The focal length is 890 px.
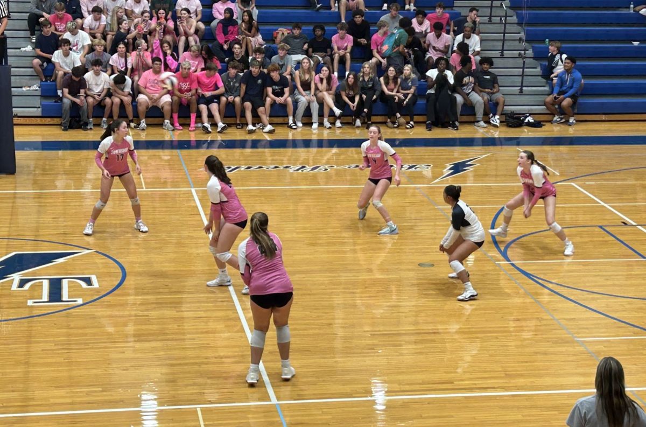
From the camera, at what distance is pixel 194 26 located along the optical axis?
22000 mm

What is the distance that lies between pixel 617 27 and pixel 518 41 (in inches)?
124

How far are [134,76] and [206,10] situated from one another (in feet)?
11.1

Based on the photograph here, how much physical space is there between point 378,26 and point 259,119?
402cm

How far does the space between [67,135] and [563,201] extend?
1074cm

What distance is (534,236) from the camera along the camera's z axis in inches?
549

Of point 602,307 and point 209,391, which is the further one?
point 602,307

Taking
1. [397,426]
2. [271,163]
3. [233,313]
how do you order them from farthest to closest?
[271,163], [233,313], [397,426]

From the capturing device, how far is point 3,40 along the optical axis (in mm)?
16453

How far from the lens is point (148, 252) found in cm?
1283

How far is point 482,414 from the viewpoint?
8422mm

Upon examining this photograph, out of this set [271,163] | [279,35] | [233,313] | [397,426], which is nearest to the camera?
[397,426]

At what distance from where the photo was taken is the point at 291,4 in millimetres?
24250

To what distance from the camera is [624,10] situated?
26.1 m

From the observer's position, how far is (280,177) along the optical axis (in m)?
16.8

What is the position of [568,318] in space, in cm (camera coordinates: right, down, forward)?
(298, 127, 1077)

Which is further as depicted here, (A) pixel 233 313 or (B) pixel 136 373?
(A) pixel 233 313

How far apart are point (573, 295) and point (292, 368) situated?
431 cm

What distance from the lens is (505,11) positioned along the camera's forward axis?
79.6 ft

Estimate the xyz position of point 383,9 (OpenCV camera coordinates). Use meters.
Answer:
(1.63, -5.55, 24.16)

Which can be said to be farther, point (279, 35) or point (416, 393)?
point (279, 35)

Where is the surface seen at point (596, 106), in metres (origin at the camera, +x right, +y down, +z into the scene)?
(7.12, -2.79, 23.08)

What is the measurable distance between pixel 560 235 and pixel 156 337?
6266 mm
